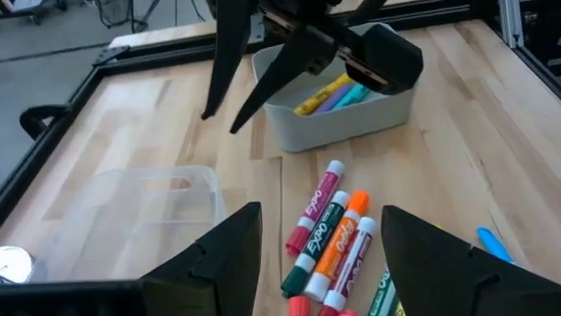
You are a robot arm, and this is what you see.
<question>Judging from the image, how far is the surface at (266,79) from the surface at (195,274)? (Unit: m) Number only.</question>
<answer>0.155</answer>
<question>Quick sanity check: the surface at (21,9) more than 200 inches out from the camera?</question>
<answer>No</answer>
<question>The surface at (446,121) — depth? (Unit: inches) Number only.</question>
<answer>16.0</answer>
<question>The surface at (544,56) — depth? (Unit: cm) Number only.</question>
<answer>59.6</answer>
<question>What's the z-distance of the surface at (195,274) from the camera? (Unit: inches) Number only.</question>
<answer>2.4</answer>
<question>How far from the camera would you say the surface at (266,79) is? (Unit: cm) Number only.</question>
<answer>20.1</answer>
